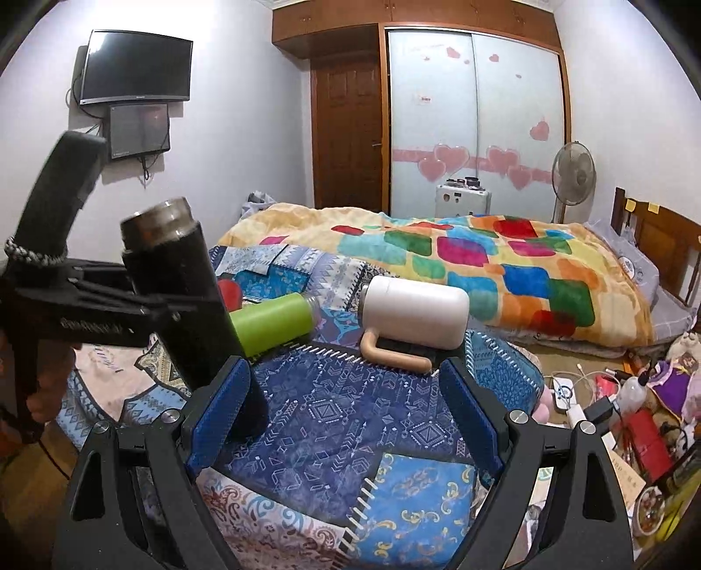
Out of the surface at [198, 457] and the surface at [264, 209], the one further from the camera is the surface at [264, 209].
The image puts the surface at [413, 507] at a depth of 159 mm.
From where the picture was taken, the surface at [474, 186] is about 1604 mm away.
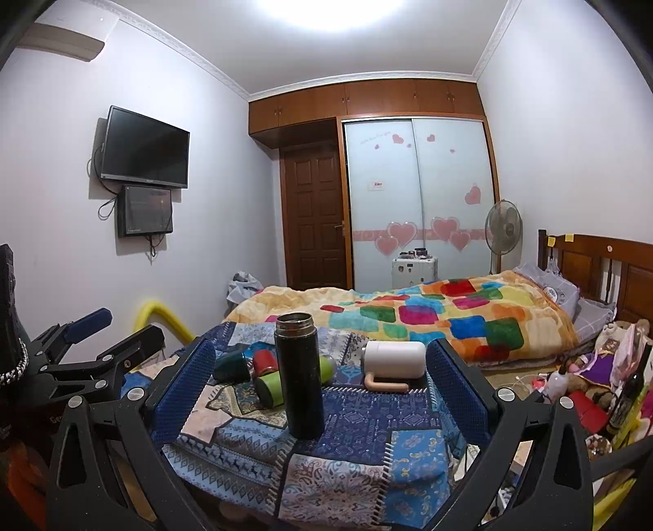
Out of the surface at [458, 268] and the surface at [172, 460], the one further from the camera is the surface at [458, 268].
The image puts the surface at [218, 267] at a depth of 2003 mm.
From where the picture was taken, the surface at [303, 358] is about 331 mm away.
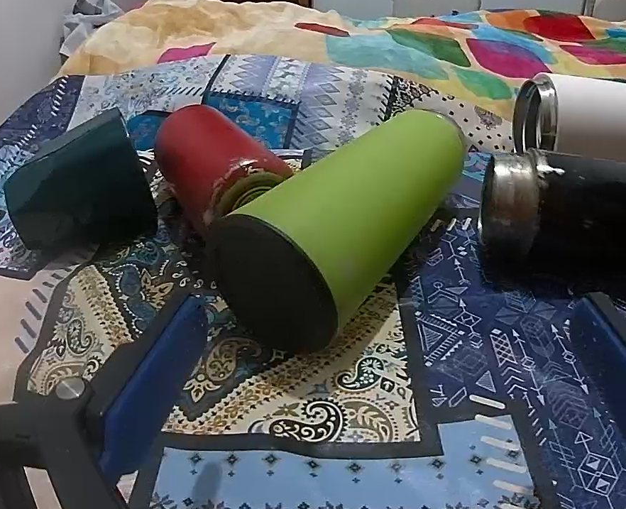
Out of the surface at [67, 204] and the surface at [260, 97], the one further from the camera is the surface at [260, 97].
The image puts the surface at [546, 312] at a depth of 192 mm.
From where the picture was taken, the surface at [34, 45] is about 1248 mm away.
